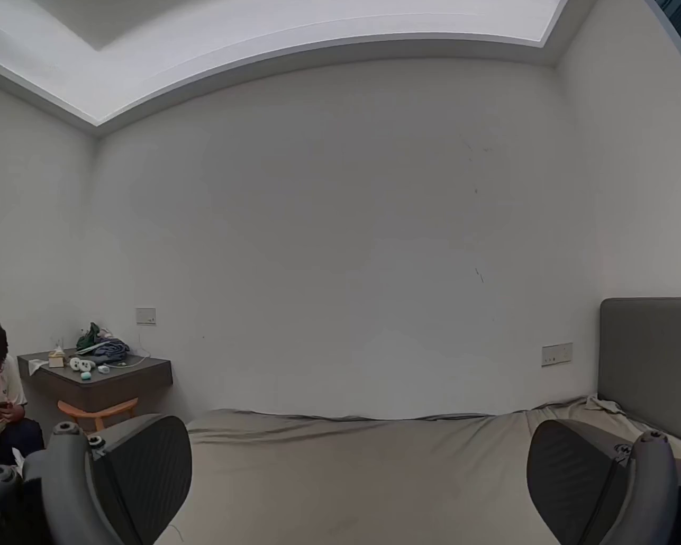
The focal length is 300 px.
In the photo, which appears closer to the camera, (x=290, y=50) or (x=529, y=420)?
(x=529, y=420)

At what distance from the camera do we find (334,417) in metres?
1.326

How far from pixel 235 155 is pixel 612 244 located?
78.55 inches

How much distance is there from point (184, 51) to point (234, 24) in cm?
47.2

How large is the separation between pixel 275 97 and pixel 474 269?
1.403 meters

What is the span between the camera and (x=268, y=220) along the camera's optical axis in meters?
1.450

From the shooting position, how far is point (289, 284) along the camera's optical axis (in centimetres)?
140.7

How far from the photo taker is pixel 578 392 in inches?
43.41

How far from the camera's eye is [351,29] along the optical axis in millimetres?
1303

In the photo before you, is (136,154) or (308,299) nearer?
(308,299)

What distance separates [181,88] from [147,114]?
413 millimetres

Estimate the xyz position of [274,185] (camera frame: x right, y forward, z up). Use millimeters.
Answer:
(-337, 1459, 437)

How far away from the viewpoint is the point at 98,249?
5.587ft

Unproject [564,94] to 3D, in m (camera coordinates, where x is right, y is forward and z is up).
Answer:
(1.259, 1.196, 1.036)

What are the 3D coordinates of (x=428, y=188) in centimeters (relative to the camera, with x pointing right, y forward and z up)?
(40.4, 131.5, 39.0)

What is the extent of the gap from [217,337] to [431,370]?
107.2cm

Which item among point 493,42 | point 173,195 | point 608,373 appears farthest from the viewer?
point 173,195

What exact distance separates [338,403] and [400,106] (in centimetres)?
149.8

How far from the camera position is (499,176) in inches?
49.38

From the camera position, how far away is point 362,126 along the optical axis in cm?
139.4

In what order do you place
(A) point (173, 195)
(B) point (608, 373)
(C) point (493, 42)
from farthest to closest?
(A) point (173, 195) > (C) point (493, 42) > (B) point (608, 373)

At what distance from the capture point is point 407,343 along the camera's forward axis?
128.9 cm

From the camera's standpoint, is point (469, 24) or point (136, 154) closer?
point (469, 24)
